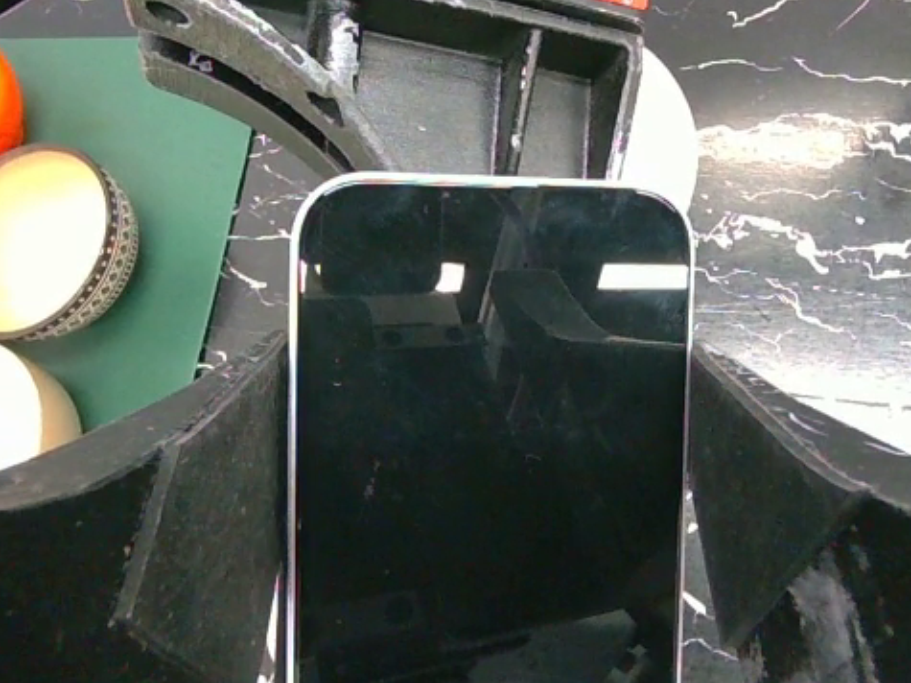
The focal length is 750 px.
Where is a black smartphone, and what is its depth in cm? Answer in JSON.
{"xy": [488, 476], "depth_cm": 12.7}
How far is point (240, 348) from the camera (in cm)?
42.5
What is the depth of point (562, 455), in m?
0.13
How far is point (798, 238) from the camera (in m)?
0.38
